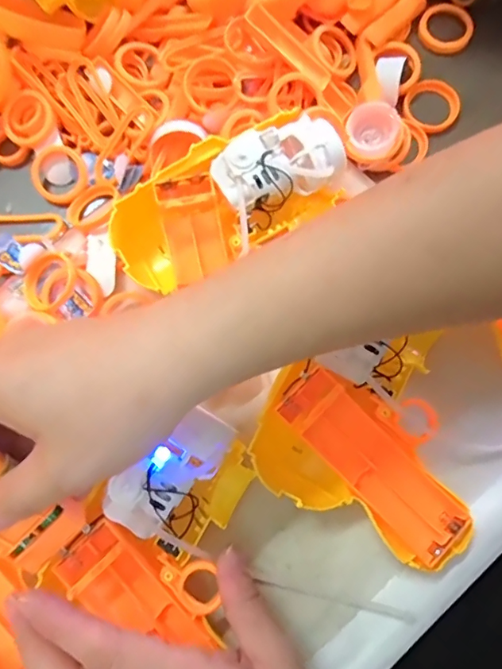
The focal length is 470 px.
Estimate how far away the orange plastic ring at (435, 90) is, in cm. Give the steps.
Edge pixels: (402, 107), (461, 107)
Physical size ≈ 3.7 cm
Apparent size = 461 - 402 = 59 px
Distance from the camera = focal length * physical size / apparent size = 470 * 3.7 / 59 = 29.5 cm
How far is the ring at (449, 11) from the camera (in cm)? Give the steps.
Edge pixels: (417, 29), (474, 29)
Physical size ≈ 3.7 cm
Apparent size = 474 - 417 = 57 px
Distance from the camera = focal length * physical size / apparent size = 470 * 3.7 / 57 = 30.5 cm
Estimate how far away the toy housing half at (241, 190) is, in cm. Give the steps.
Edge pixels: (118, 257), (338, 133)
Physical size ≈ 14.3 cm
Apparent size = sqrt((338 - 118)^2 + (257 - 133)^2) = 253 px
Distance from the camera = focal length * physical size / apparent size = 470 * 14.3 / 253 = 26.6 cm
